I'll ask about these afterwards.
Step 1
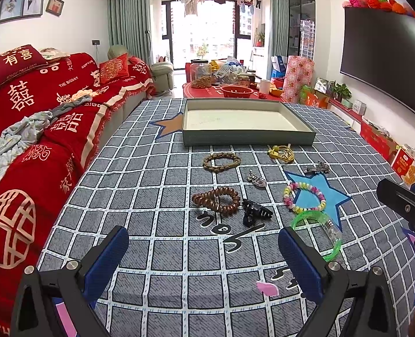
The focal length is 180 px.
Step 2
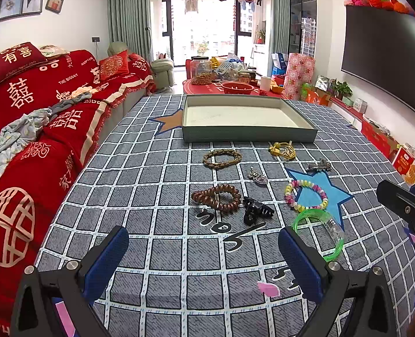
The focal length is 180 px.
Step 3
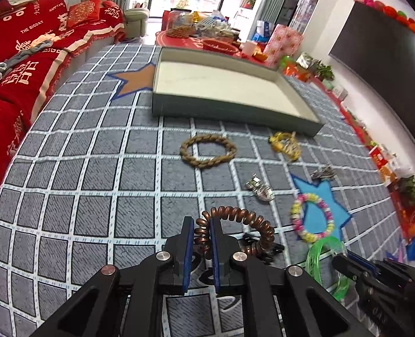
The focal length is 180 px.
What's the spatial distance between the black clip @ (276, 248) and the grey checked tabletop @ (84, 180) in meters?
0.190 m
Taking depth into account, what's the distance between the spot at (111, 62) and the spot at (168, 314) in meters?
0.427 m
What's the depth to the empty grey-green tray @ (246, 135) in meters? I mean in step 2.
0.331 m
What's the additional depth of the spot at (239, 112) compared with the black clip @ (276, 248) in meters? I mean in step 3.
0.086 m
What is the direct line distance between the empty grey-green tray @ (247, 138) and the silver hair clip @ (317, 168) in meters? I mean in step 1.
0.147 m
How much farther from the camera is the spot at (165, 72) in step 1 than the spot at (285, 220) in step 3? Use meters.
2.073 m
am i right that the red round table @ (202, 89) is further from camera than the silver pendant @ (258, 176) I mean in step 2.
Yes
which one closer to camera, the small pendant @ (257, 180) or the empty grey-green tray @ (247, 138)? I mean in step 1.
The small pendant
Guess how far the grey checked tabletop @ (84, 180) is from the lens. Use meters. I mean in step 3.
0.140 m
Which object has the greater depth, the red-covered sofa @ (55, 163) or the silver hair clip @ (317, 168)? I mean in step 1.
The red-covered sofa
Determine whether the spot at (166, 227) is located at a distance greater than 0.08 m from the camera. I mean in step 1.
Yes
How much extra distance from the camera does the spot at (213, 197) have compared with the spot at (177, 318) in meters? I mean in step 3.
0.070 m
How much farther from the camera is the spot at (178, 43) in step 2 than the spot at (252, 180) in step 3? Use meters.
3.575 m
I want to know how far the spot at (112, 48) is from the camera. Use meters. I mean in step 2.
1.893 m
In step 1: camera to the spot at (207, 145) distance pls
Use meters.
0.345 m
